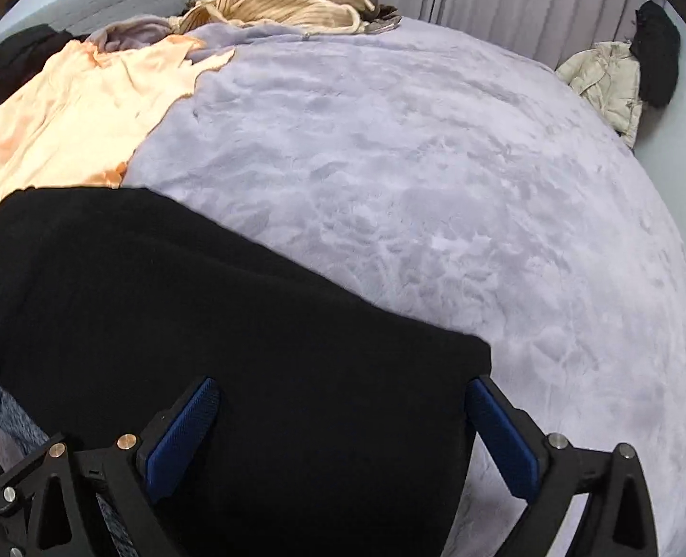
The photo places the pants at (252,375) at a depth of 4.4 inches.
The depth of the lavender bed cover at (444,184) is 8.3 inches.
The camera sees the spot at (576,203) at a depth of 8.8 inches.
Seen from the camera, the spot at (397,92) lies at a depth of 12.3 inches.
